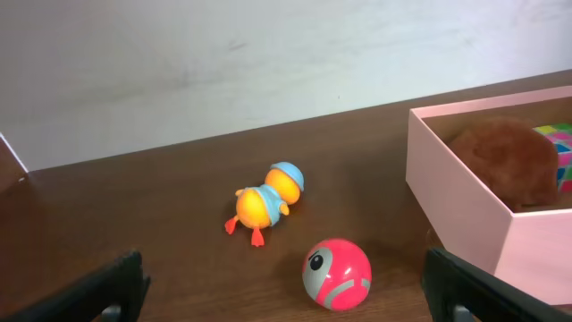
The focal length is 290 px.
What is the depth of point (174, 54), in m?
0.547
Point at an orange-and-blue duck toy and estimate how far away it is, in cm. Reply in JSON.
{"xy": [263, 201], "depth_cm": 33.6}
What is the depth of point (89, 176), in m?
0.568
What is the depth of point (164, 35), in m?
0.530
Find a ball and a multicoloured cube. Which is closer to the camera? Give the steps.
Ball: at (336, 271), depth ~ 22.5 cm
Multicoloured cube: at (557, 132), depth ~ 31.9 cm
Compare the depths: 22.5 < 31.9
Answer: ball
